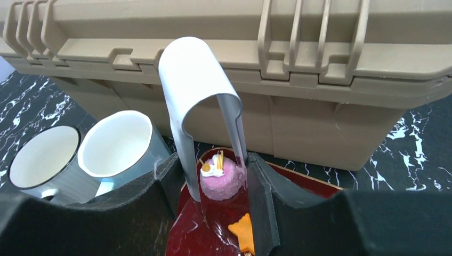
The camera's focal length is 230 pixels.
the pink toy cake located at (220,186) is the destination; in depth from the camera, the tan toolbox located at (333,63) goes farther
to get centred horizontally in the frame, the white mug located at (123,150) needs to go right.
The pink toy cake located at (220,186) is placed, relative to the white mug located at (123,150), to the right in this shot.
